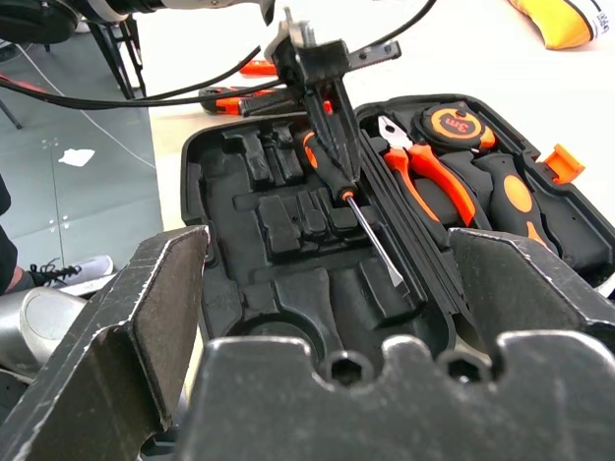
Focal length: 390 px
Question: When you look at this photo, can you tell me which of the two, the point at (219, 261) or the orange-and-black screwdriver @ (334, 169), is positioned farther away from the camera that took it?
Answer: The orange-and-black screwdriver @ (334, 169).

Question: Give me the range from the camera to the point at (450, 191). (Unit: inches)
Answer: 11.8 inches.

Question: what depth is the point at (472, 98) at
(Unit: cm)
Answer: 37.1 centimetres.

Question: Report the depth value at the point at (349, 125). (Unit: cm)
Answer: 28.3 centimetres.

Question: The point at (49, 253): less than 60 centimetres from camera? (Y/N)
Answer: N.

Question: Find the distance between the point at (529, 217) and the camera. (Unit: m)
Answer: 0.276 metres.

